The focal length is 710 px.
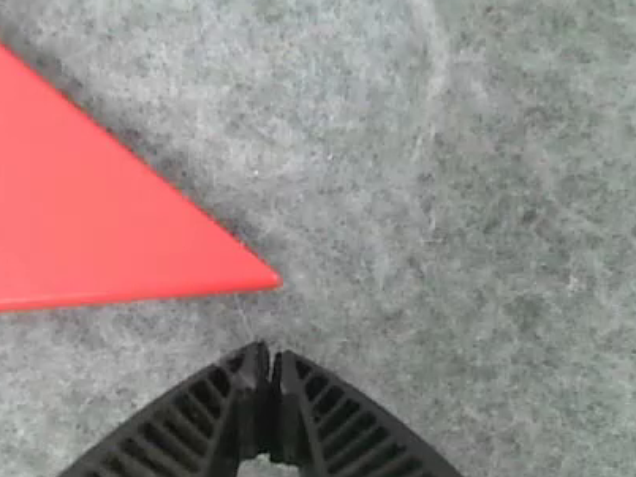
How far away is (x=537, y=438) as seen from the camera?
0.141m

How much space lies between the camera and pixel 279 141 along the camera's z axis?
0.467ft

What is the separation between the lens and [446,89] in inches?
5.79

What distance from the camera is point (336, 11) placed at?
0.147m

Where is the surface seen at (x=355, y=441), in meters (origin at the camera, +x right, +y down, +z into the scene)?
(0.005, 0.029, 0.101)

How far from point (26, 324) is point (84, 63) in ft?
0.168

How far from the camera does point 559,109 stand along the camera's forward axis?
5.89 inches

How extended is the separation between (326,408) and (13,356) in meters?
0.060

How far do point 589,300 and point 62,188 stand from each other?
0.343 ft

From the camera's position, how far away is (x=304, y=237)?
0.140 metres

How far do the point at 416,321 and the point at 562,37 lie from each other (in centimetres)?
6.8

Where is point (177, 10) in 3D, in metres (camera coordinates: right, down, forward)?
(-0.028, -0.045, 0.144)

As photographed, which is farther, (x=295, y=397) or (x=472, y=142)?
(x=472, y=142)

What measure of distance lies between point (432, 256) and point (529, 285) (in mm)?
21

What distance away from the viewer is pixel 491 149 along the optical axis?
0.481 ft

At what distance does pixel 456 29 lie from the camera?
0.489ft

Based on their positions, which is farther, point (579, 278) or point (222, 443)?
point (579, 278)

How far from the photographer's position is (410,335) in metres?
0.140

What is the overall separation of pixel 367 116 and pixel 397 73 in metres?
0.011

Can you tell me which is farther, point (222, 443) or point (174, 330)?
point (174, 330)

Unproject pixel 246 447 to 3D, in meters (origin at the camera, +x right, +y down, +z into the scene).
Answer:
(-0.012, 0.034, 0.115)
